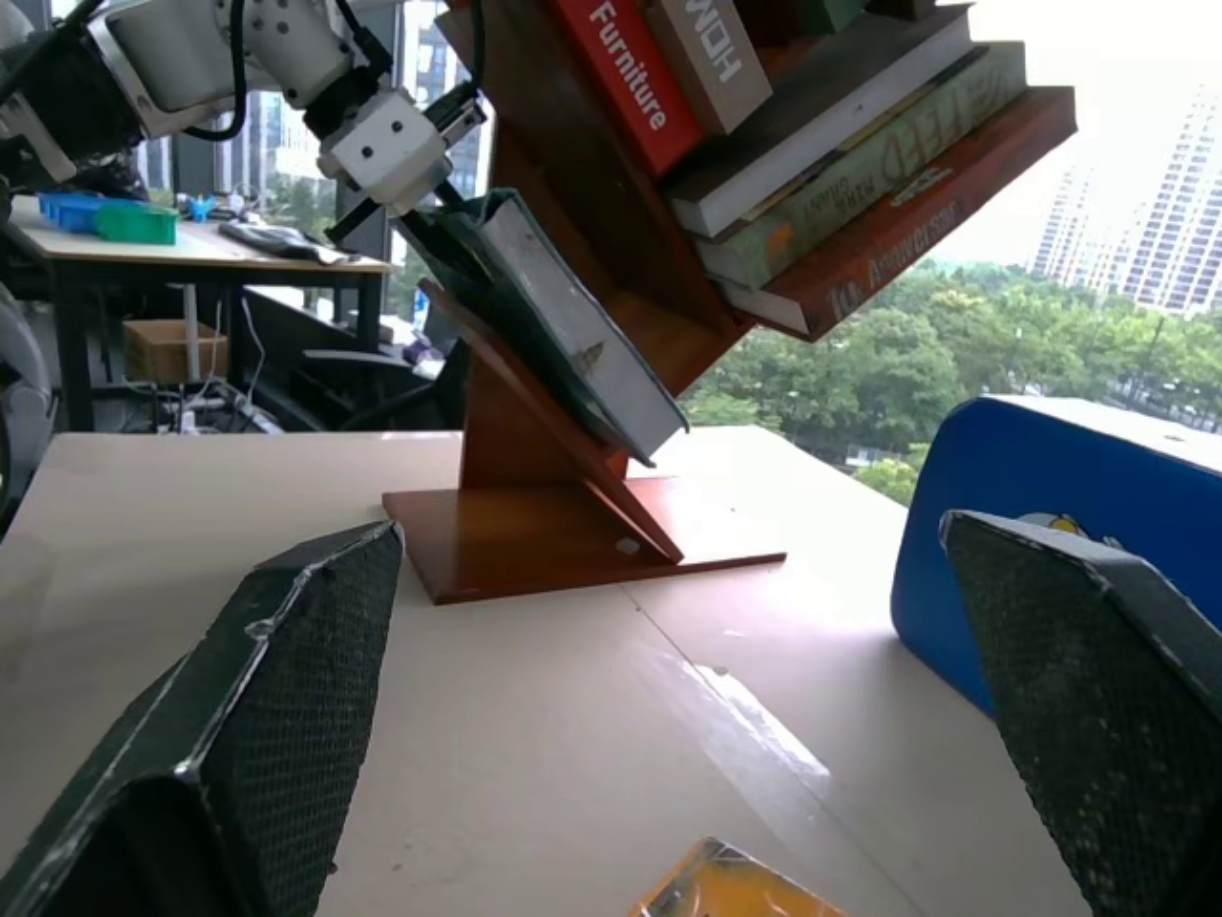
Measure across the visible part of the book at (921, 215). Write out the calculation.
True size ≈ 22.7 cm
Edge pixels: (757, 318), (1074, 120)
Size in the image = √((1074 − 757)² + (318 − 120)²) = 374 px
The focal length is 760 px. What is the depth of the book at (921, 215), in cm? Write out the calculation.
Depth = focal length × true size / size in the image = 760 × 22.7 / 374 = 46.1 cm
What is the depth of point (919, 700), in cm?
44.6
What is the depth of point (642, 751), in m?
0.373
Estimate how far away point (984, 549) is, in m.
0.091
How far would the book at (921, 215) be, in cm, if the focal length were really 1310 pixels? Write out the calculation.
Depth = focal length × true size / size in the image = 1310 × 22.7 / 374 = 79.5 cm
